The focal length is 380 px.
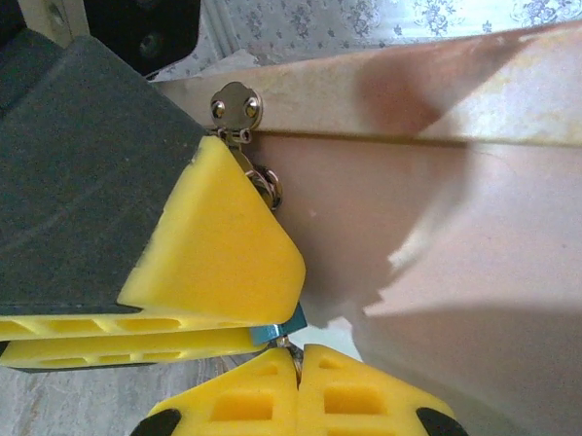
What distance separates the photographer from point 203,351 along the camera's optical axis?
0.320 ft

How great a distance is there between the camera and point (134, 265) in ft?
0.18

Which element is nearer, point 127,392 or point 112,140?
point 112,140

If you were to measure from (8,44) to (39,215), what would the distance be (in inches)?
1.57

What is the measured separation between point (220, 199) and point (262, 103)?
0.108 ft

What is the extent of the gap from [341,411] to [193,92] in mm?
90

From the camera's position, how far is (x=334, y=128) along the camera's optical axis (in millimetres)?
73

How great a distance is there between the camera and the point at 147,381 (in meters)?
0.21

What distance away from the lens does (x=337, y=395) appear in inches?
2.81

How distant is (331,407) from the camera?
2.81 inches

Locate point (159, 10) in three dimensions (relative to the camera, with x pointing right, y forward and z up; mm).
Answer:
(-43, 125, 68)

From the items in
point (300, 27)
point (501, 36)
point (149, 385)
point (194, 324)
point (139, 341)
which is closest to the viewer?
point (501, 36)

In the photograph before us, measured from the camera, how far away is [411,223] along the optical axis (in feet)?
0.24

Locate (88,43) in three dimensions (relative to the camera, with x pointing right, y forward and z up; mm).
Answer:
(-37, 69, 32)

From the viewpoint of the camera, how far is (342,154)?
7.8cm

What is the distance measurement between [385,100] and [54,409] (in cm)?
25.1

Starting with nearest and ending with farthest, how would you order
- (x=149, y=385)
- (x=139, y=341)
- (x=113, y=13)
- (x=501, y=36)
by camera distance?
(x=501, y=36) → (x=139, y=341) → (x=113, y=13) → (x=149, y=385)

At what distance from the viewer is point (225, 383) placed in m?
0.07

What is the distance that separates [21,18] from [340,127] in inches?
2.58

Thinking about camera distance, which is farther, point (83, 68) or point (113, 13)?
point (113, 13)

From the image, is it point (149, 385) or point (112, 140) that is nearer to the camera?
point (112, 140)

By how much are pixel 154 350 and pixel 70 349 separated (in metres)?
0.02

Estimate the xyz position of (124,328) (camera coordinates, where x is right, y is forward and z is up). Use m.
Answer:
(-0.030, 0.067, -0.020)
